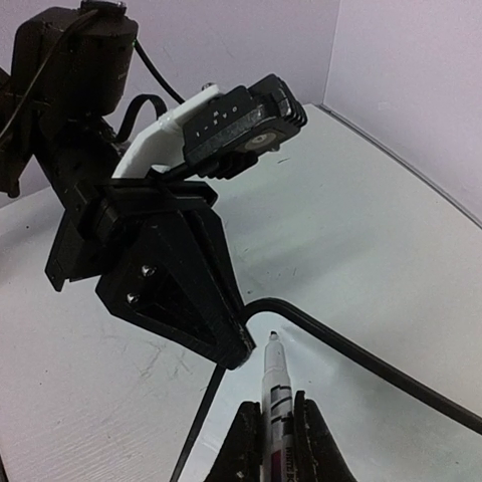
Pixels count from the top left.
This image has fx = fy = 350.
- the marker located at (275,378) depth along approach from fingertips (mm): 15
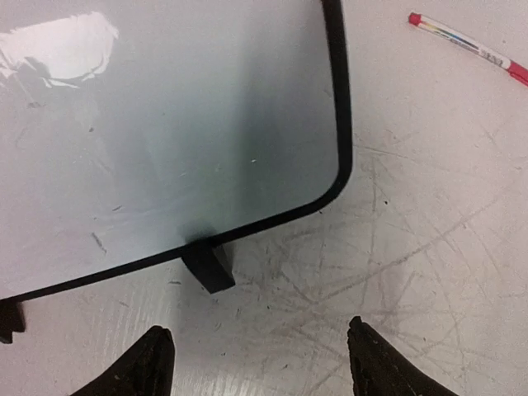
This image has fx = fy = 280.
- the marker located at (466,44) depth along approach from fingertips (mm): 147
